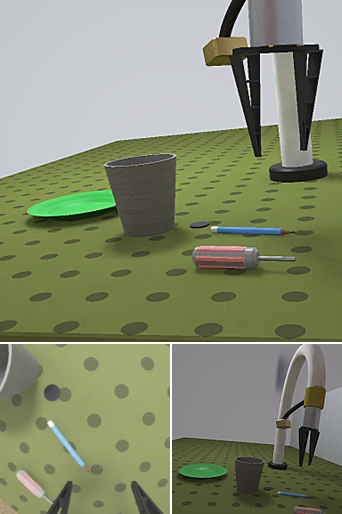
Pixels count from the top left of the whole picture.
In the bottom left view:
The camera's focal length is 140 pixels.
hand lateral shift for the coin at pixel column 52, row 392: 6.2 cm left
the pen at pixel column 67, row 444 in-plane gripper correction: 4.4 cm left, 0.8 cm up
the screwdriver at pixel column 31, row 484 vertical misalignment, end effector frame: 6.1 cm down
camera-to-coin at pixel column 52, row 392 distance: 17.6 cm
